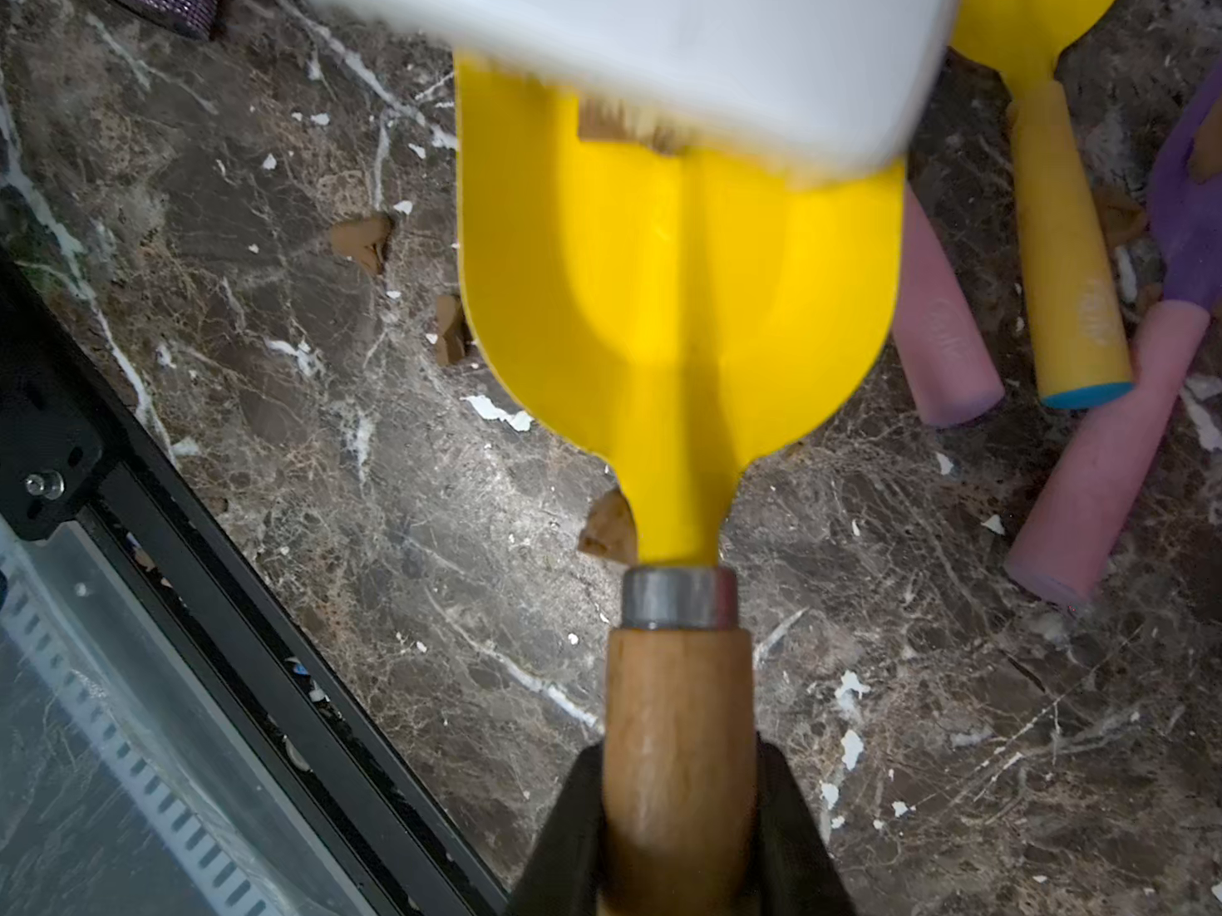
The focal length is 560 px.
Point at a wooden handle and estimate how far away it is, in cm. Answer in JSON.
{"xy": [681, 720], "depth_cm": 7.0}
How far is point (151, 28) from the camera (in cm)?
25.8
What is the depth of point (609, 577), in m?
0.237
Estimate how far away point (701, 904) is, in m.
0.067
